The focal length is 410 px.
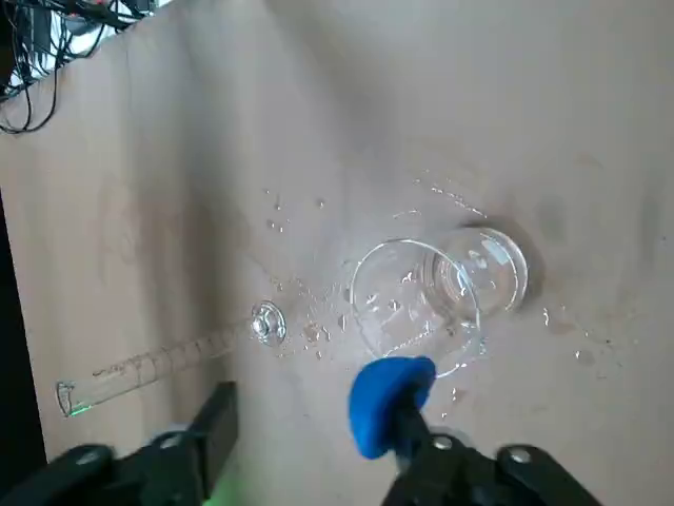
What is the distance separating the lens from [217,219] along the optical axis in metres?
0.564

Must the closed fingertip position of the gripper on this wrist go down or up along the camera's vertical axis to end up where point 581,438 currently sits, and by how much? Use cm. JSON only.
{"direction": "down", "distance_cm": 8.8}

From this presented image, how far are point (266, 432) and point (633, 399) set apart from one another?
439mm

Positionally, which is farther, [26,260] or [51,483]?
[26,260]

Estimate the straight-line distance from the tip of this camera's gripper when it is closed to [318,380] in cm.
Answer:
34.5

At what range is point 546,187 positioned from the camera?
0.305 metres

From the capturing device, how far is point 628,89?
267 mm

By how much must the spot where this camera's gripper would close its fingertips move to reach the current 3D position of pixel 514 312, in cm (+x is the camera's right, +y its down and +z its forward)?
(15.3, -0.7, 17.8)

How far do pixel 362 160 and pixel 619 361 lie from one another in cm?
27.0

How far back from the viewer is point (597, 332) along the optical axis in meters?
0.298

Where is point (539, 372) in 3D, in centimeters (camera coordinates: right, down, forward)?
(16.3, 9.5, 32.8)

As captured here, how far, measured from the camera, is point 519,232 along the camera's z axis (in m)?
0.321

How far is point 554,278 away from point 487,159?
0.107 meters

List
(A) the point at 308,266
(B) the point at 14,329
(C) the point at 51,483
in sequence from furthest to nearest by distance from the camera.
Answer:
(B) the point at 14,329
(A) the point at 308,266
(C) the point at 51,483

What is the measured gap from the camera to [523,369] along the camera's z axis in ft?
1.100

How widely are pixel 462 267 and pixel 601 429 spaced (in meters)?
0.159

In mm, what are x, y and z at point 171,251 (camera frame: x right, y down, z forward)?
(-268, -6, 651)

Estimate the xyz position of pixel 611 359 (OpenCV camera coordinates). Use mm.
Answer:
(199, 77, 295)

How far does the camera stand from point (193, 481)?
0.288 ft

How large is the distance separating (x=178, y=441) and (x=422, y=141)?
0.317 meters

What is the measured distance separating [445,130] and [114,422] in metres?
0.953

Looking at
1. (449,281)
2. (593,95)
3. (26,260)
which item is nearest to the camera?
(593,95)

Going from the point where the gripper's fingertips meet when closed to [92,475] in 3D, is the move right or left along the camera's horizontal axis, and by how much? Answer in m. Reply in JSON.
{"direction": "left", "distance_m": 0.049}

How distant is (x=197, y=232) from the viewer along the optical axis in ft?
1.966

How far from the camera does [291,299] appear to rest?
495 millimetres

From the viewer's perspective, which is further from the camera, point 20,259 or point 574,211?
point 20,259

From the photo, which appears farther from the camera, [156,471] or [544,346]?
[544,346]
